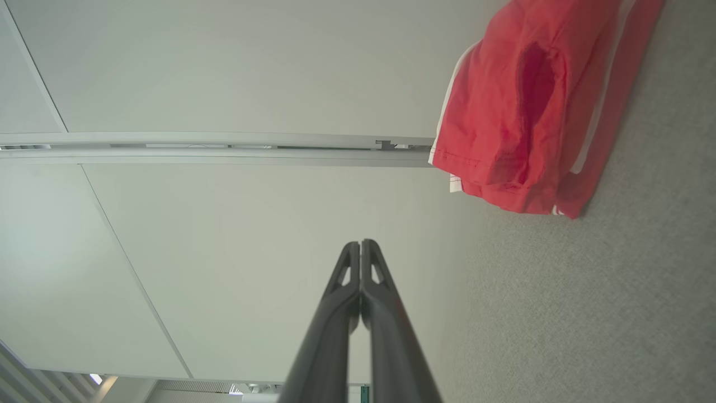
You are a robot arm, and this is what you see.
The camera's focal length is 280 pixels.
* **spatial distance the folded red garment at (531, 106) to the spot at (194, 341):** 1330 mm
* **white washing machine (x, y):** No white washing machine visible
